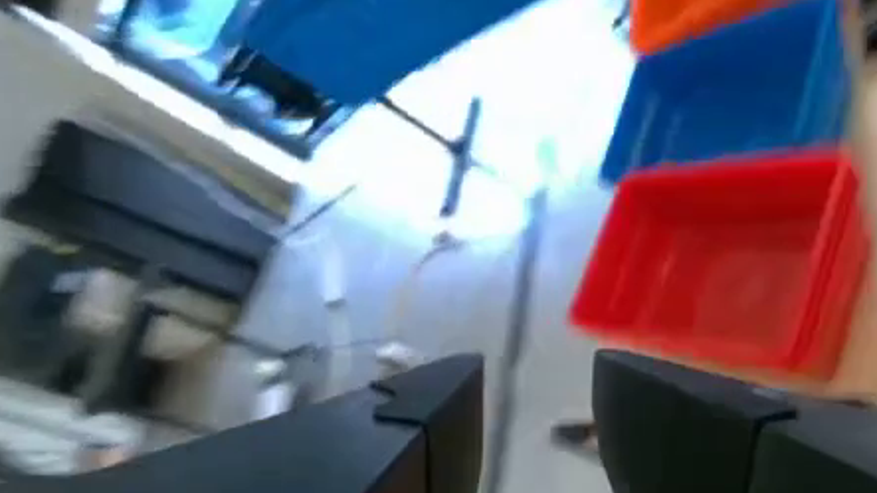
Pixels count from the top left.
What's the image-vertical offset of the blue basket located at (x=741, y=92) from the gripper's line in the wrist camera? In inches, please. Use a full sentence.
The up/down offset of the blue basket located at (x=741, y=92) from the tool axis, in the tool frame, is 0.9 in up.
Determine the left-right offset of the blue basket located at (x=741, y=92) from the fingertips. In inches, please. Use a full sentence.
The side-to-side move that centers the gripper on the blue basket located at (x=741, y=92) is 7.0 in to the right.
Along the approach vector, what's the offset from the TCP to the blue basket located at (x=741, y=92)? In inches, please. Use a full sentence.
Only counting the approach direction, the blue basket located at (x=741, y=92) is forward of the fingertip plane by 14.8 in.
